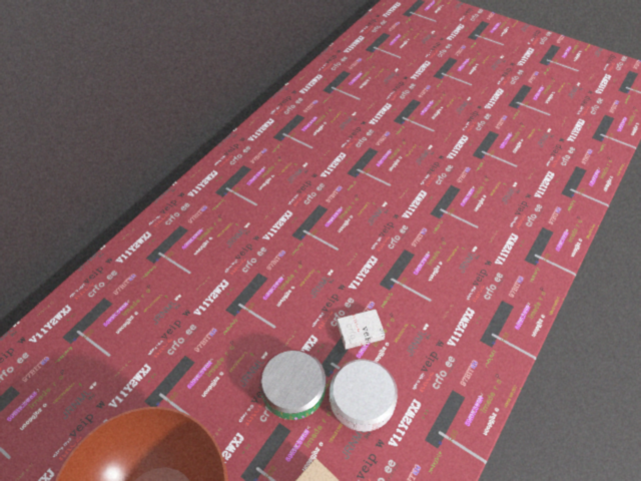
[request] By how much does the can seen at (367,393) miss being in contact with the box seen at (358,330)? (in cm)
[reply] 3.1 centimetres.
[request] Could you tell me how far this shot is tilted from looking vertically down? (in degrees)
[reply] 36°.
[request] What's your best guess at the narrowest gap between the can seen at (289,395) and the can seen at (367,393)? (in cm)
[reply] 0.7 centimetres.
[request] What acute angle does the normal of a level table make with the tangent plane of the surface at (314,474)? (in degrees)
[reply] 90°.
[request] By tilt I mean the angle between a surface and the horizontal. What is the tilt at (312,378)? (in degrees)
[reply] 0°.
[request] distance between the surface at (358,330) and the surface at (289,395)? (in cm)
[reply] 13.5 centimetres.
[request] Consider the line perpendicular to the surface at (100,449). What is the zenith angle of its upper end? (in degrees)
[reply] 68°.
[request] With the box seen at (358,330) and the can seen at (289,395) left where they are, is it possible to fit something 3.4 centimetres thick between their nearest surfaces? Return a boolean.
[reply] True
